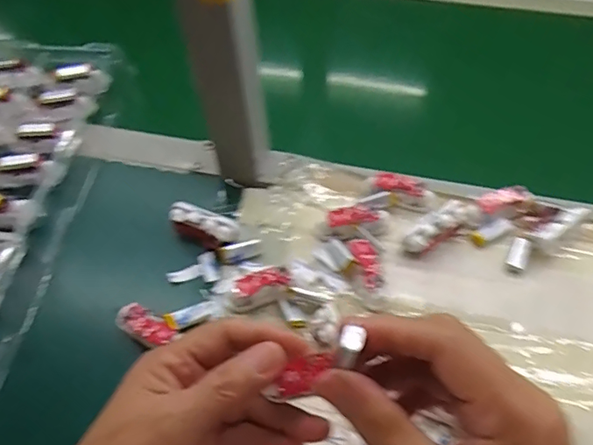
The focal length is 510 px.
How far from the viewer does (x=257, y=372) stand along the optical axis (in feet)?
0.777

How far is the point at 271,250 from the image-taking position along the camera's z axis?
42.5 cm

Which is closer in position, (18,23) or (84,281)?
(84,281)

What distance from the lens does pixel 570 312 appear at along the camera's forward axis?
38.8 centimetres

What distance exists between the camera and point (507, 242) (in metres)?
0.417

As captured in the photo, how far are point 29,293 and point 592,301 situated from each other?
0.442m

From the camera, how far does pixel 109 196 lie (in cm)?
47.4

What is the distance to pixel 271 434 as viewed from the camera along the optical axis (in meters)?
0.257

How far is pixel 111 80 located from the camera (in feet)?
1.755

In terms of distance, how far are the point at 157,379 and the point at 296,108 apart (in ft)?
2.290

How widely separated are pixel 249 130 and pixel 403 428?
293mm

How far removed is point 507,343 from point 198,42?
0.310m

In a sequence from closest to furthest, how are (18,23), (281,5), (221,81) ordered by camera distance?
(221,81), (281,5), (18,23)

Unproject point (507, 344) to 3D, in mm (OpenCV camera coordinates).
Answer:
(154, 89, 369)

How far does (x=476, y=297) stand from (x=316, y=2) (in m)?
0.527

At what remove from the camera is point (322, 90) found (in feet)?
2.882

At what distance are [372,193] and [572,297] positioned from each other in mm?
177

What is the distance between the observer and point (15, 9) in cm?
103.4

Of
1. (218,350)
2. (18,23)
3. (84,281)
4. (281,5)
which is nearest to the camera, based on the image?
(218,350)

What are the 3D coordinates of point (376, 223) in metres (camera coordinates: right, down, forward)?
(0.066, 0.001, 0.421)

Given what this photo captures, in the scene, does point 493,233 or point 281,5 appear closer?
point 493,233

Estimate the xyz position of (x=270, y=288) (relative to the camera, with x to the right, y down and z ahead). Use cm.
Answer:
(-2.0, 5.1, 38.9)

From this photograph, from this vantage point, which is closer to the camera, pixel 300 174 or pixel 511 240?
pixel 511 240
